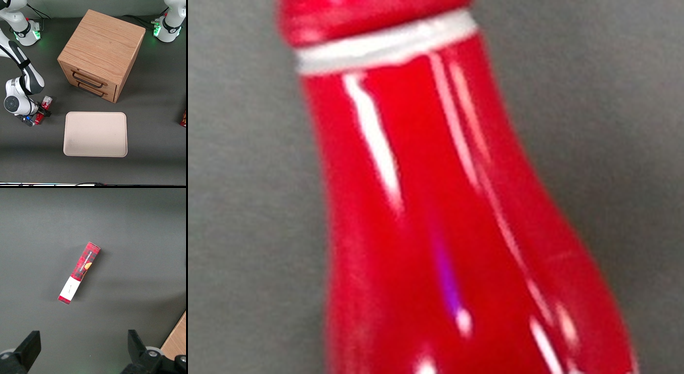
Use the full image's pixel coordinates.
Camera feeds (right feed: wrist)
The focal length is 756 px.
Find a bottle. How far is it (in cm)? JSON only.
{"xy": [470, 325], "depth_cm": 11.4}
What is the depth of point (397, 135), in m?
0.112
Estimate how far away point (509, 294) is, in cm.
11.6
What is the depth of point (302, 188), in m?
0.139
